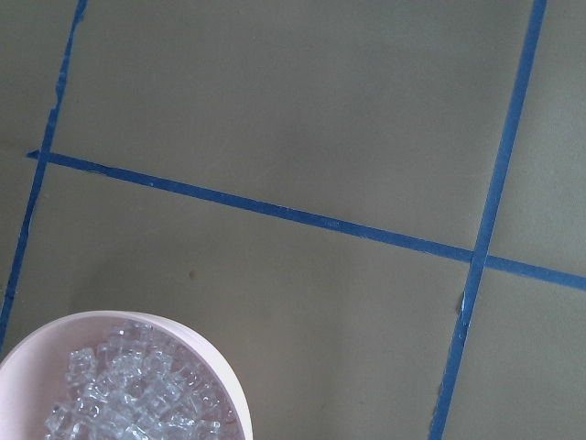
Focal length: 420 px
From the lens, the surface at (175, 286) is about 38 centimetres away.
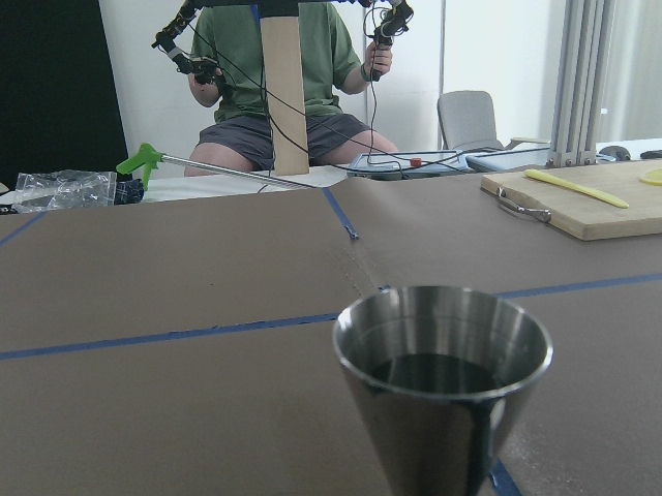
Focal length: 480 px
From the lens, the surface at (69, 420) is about 27 centimetres away.
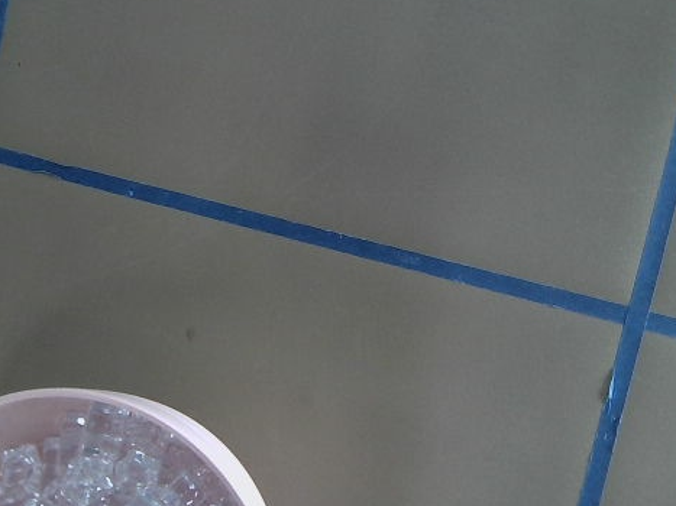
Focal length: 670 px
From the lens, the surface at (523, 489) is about 36 centimetres away.
